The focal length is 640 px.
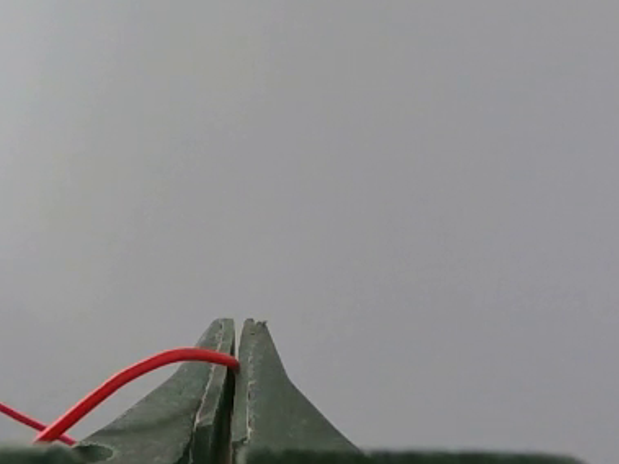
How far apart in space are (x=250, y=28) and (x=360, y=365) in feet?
1.370

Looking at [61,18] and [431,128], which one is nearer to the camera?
[431,128]

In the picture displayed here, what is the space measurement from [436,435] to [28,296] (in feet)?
1.948

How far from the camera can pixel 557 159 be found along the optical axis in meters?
0.683

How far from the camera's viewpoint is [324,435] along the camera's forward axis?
8.1 cm

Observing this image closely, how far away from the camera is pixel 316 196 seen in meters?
0.761

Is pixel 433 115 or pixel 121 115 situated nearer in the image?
pixel 433 115

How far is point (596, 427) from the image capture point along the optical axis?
70.9cm

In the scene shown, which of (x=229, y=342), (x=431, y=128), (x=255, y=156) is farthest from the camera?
(x=255, y=156)

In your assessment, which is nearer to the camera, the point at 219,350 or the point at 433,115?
the point at 219,350

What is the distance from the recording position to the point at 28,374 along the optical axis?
36.29 inches

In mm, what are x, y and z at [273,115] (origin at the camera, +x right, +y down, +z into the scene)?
(-43, -137, 761)

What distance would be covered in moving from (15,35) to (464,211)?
63.2 centimetres

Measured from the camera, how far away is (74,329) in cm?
88.6

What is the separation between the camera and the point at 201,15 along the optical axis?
0.770 meters

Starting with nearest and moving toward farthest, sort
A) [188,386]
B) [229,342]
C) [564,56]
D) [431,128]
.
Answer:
[188,386], [229,342], [564,56], [431,128]

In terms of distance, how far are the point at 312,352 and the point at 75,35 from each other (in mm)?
509

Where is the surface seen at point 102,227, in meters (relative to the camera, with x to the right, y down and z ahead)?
(-0.280, -0.006, 0.850)

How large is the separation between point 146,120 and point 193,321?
10.44 inches

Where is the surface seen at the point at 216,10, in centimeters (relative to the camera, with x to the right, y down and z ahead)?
(-11.1, -26.2, 76.3)

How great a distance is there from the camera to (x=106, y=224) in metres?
0.847

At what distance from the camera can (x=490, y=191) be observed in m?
0.707

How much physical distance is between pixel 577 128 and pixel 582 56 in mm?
70
